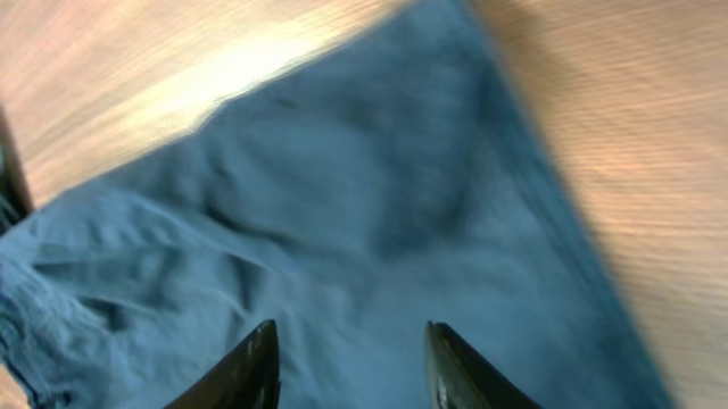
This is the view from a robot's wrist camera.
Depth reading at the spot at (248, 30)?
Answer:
Approx. 8 inches.
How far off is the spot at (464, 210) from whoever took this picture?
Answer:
Approx. 6 inches.
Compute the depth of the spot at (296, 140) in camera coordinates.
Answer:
Approx. 8 inches.
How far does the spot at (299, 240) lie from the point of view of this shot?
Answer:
Approx. 8 inches.
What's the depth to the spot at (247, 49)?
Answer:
Approx. 8 inches.
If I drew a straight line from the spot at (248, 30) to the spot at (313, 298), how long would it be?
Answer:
Approx. 6 inches.
